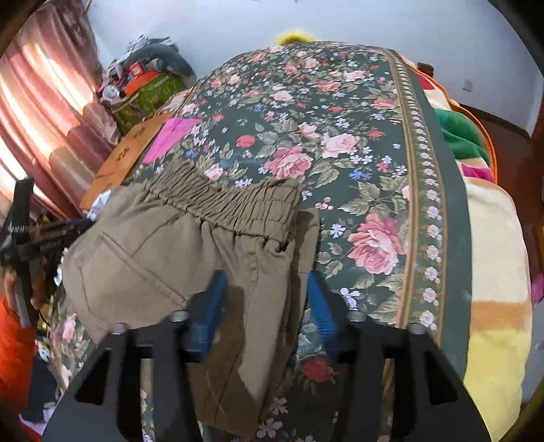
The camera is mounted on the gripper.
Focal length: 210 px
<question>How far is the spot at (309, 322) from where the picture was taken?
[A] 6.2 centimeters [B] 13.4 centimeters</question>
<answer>[B] 13.4 centimeters</answer>
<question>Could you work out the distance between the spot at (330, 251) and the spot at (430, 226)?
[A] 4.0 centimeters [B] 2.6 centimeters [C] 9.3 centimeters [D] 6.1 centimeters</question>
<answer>[C] 9.3 centimeters</answer>
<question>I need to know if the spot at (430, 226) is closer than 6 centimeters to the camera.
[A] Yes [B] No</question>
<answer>[B] No</answer>
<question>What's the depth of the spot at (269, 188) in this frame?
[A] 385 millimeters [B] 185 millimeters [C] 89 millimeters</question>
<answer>[B] 185 millimeters</answer>
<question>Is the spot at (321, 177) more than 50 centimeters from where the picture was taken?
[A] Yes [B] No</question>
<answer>[B] No</answer>
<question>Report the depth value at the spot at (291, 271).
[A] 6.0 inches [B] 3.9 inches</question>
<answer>[A] 6.0 inches</answer>
